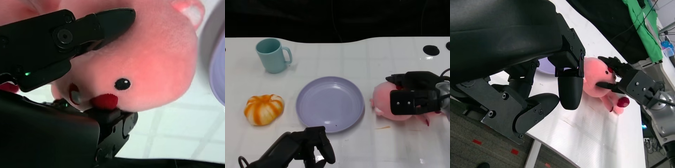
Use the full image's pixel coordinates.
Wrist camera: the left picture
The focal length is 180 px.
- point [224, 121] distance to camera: 276 mm.
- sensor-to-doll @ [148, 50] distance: 113 mm.
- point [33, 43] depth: 72 mm.
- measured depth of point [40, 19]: 73 mm.
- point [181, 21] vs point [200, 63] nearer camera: Point [181, 21].
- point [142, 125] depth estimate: 318 mm.
